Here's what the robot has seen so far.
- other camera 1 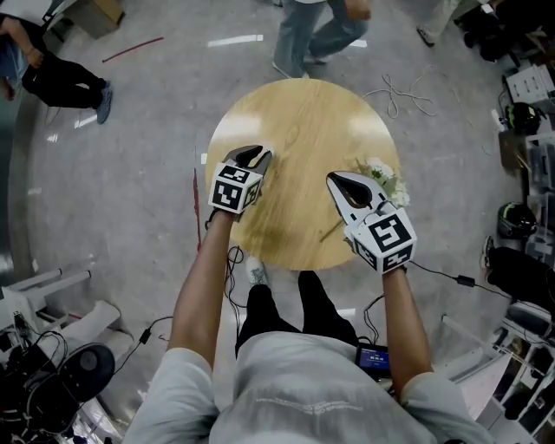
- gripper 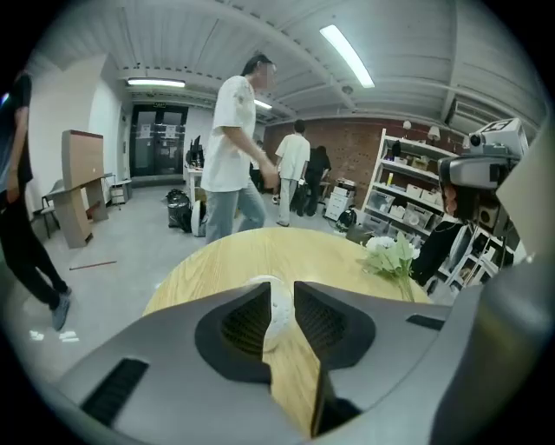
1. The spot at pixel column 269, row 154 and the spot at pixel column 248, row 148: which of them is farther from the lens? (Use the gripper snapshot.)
the spot at pixel column 269, row 154
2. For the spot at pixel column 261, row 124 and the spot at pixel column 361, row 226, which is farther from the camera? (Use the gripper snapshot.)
the spot at pixel column 261, row 124
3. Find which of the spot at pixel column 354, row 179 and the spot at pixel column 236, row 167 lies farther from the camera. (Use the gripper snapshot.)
the spot at pixel column 354, row 179
